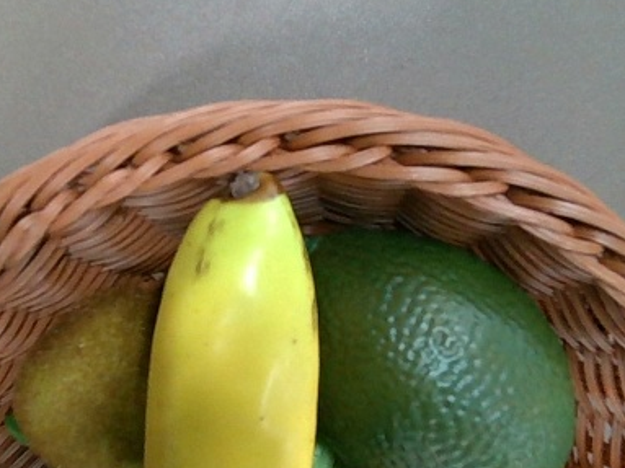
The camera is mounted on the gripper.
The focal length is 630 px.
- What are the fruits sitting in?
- A woven wicker basket.
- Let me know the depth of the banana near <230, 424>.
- 12.1 centimeters
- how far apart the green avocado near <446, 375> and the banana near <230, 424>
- 5.1 centimeters
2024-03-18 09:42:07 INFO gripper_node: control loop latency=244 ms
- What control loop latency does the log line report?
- The log line reports a control loop latency of 244 ms.
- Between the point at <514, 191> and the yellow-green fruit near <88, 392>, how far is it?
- 11.1 centimeters
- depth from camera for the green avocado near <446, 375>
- 14.2 centimeters
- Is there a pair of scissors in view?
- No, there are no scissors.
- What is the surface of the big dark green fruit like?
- It is shiny and covered in small bumps and dimples.
